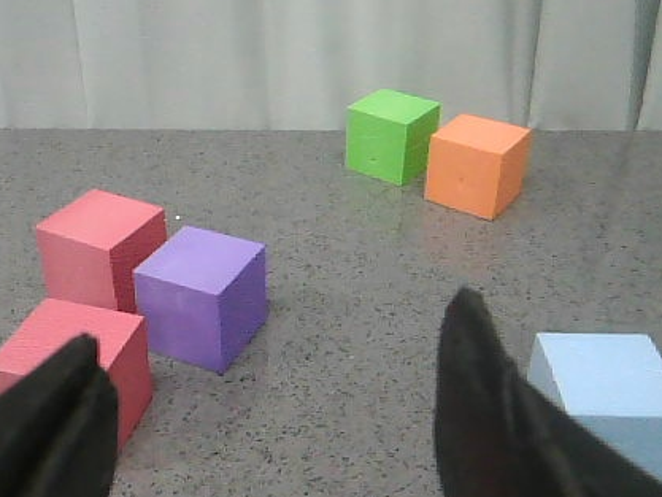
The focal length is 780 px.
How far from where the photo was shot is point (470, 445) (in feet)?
0.347

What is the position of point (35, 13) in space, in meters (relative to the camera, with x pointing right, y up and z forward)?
(-0.276, 0.220, 0.712)

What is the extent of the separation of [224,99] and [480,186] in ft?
0.926

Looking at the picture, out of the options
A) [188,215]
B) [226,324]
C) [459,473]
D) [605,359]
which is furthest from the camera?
[188,215]

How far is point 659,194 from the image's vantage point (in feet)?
2.232

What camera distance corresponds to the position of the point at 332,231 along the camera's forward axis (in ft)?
2.035

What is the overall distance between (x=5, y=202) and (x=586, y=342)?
47.8 cm

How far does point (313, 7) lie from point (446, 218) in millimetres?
242

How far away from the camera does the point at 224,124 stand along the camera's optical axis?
30.79 inches

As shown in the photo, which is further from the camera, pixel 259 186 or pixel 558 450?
pixel 259 186

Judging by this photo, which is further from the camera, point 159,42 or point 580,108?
point 580,108

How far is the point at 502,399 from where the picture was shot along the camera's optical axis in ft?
0.319

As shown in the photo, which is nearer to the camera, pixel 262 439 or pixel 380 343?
pixel 262 439

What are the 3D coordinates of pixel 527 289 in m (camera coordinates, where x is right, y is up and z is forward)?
(0.138, -0.029, 0.558)

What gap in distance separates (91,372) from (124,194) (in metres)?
0.583

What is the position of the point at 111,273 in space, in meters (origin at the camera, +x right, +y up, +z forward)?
(-0.138, -0.016, 0.485)

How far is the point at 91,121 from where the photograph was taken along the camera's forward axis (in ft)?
2.541

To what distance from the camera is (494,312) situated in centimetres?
53.6

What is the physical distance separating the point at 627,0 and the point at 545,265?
0.967 feet

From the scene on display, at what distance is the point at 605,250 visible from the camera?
603 mm

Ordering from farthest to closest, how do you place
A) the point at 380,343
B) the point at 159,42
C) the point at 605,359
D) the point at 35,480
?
the point at 159,42
the point at 380,343
the point at 605,359
the point at 35,480

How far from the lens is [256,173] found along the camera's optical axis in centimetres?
70.3

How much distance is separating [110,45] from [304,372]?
414 millimetres
